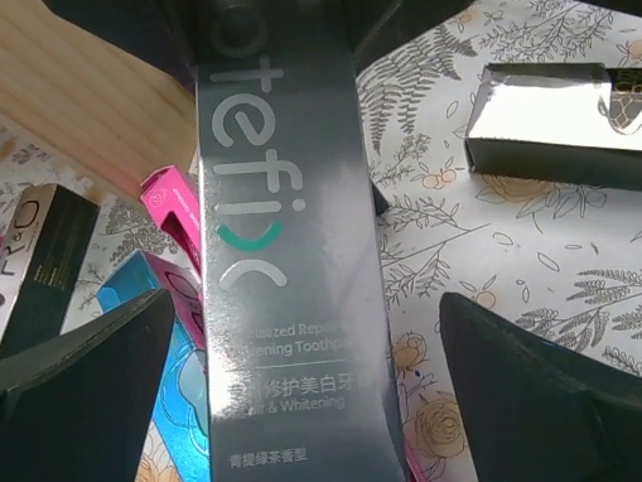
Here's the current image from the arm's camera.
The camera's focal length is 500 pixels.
Question: Determine whether point [579, 322] is positioned farther from the camera than point [362, 287]. Return a boolean.
Answer: True

Question: point [120, 459] vs point [276, 24], which is further away
Use a full sentence.
Answer: Of point [120, 459] and point [276, 24], the one farther from the camera is point [276, 24].

Question: how far away is point [389, 30] from the camera in this shot
(in millimetres) Use a full sentence.
Answer: As far as I can tell, point [389, 30] is 121 mm from the camera.

Question: For the log: distance between point [362, 287] and point [579, 322]? (in millimetres) Use a full sentence.
Answer: Point [362, 287] and point [579, 322] sit about 157 mm from each other.

